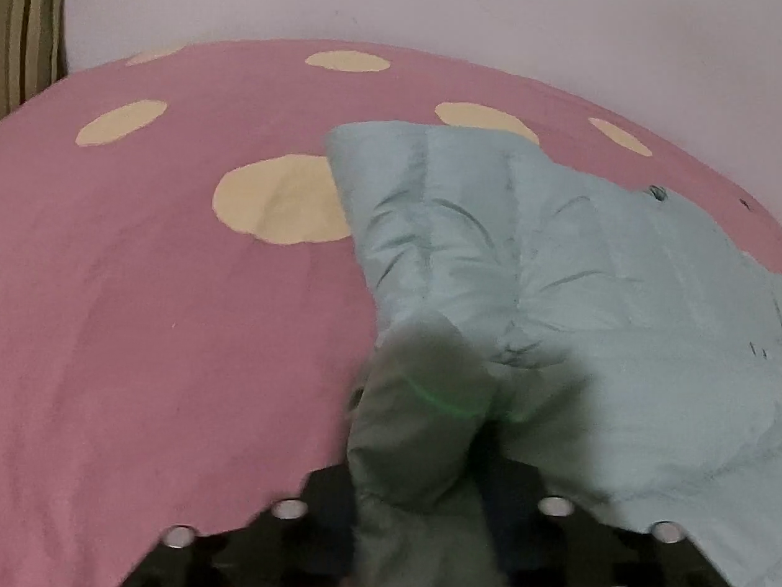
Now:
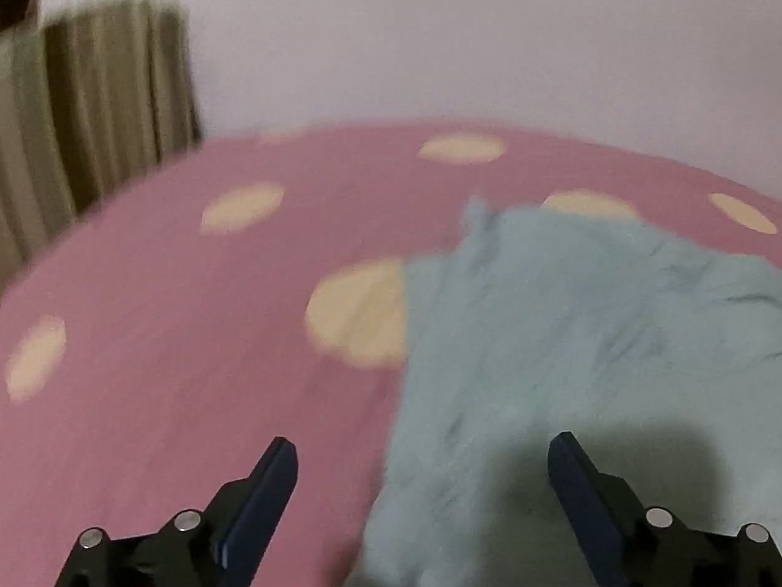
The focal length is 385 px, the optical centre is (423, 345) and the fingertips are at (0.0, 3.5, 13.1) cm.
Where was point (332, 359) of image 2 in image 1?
[250, 246]
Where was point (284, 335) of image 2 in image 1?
[191, 226]
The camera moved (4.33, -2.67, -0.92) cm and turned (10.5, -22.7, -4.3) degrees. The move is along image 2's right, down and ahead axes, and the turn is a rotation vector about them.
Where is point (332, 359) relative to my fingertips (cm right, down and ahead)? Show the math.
Match in image 1: (250, 246)
Lens distortion: too large to triangulate
Depth ~ 21.5 cm
Right of the camera = (x - centre x) * depth / focal length = (332 - 423) * 21.5 / 385 = -5.1 cm
Down from the camera = (y - centre y) * depth / focal length = (359 - 345) * 21.5 / 385 = 0.8 cm
From the fingertips = (right, down, depth) - fingertips = (-5.1, 0.8, 21.5) - (0.0, 3.5, 13.1) = (-5.1, -2.7, 8.4) cm
Between the fingers? no
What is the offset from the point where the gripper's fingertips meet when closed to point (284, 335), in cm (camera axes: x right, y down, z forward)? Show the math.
Match in image 1: (191, 226)
Lens distortion: too large to triangulate
Depth ~ 22.9 cm
Right of the camera ~ -8.7 cm
Down from the camera ~ -0.7 cm
From the fingertips = (right, down, depth) - fingertips = (-8.7, -0.7, 22.9) - (0.0, 3.5, 13.1) = (-8.7, -4.2, 9.8) cm
Between the fingers? no
